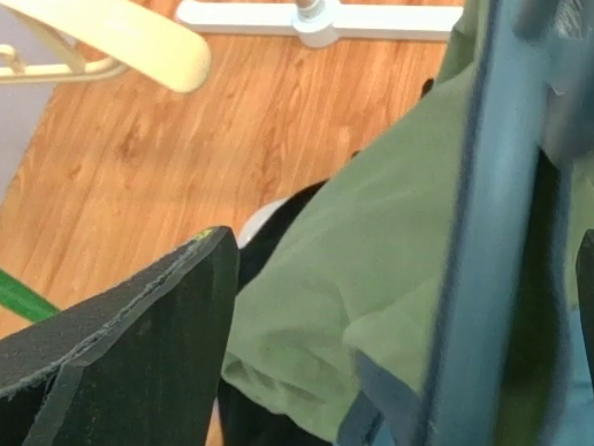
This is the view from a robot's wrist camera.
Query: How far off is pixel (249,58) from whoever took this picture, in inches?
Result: About 33.1 in
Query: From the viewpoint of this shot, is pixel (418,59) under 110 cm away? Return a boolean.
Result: True
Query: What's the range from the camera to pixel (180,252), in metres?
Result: About 0.134 m
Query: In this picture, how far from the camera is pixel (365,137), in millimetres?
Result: About 725 mm
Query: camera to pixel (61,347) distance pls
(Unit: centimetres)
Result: About 9.3 cm
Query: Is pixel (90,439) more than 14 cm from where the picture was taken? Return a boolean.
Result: False
